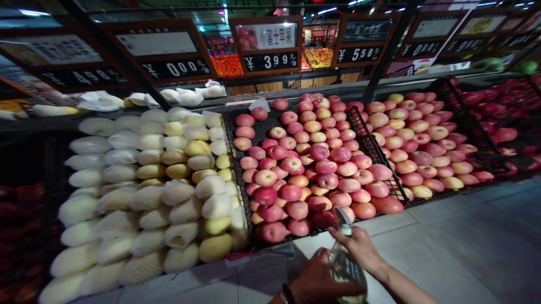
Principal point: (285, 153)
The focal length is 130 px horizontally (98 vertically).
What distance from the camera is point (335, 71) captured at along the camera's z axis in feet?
8.615

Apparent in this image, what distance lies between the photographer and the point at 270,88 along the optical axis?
281.9 cm

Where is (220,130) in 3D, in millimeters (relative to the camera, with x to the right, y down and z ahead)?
(-257, -122, 531)

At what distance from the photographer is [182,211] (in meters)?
0.402

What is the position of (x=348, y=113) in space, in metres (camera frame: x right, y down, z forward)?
(0.298, -0.249, 0.624)

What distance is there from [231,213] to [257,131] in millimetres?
443

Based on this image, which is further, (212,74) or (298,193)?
(212,74)

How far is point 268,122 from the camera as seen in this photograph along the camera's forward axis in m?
0.642

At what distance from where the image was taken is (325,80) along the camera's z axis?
2959 millimetres

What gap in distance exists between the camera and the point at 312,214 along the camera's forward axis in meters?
0.474

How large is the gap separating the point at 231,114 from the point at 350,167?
2.038 feet

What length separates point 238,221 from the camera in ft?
1.496

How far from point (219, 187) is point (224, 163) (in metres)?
0.125

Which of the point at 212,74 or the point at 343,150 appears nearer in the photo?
the point at 343,150

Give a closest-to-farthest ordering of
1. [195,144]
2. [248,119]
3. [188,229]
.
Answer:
[188,229], [195,144], [248,119]

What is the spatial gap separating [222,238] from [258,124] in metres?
0.566

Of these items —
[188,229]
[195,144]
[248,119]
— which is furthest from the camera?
[248,119]

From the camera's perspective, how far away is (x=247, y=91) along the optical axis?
2549 mm

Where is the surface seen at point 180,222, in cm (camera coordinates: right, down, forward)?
(-30.6, 26.6, 39.4)

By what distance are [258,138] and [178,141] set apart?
31.0cm

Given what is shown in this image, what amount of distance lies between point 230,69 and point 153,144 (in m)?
2.750

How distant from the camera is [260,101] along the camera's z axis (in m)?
0.662
